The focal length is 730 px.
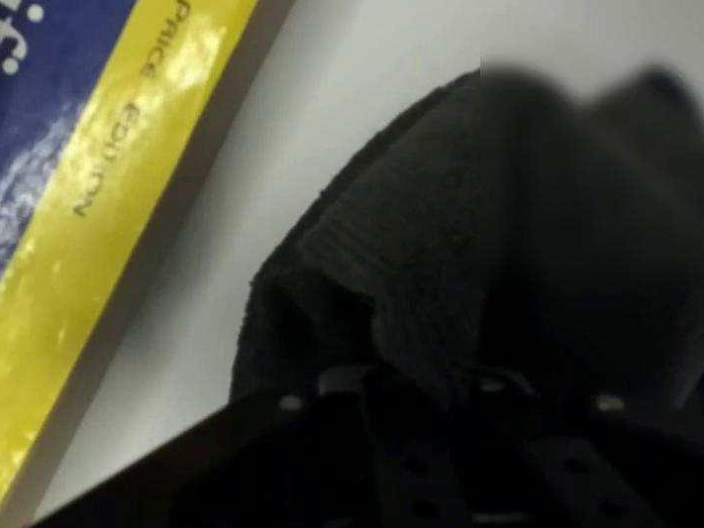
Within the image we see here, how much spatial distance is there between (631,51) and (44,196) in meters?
0.16

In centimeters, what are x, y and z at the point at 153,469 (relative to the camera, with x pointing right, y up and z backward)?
(-2.8, -2.9, -10.0)

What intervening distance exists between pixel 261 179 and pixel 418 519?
0.13 m

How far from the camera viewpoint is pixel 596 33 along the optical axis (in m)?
0.21

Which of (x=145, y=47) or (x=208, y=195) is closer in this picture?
(x=145, y=47)

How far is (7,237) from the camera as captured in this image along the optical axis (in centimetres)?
15.6

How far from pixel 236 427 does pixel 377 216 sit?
4.8 cm

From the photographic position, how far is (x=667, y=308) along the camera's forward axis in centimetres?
15.9

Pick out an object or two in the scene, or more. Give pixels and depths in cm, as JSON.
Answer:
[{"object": "rag", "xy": [545, 240], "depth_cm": 15.2}]

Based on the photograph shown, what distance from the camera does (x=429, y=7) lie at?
0.675ft

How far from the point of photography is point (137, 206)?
0.519 ft

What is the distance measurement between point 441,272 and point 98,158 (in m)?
0.08

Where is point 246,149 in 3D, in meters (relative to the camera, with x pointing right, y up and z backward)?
(-0.030, 0.033, -0.204)

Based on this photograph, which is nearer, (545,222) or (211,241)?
(545,222)

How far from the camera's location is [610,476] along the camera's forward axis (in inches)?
3.93

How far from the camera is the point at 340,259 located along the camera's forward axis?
0.13 m

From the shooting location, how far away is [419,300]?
13.2 cm

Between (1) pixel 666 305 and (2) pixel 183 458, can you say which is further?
(1) pixel 666 305
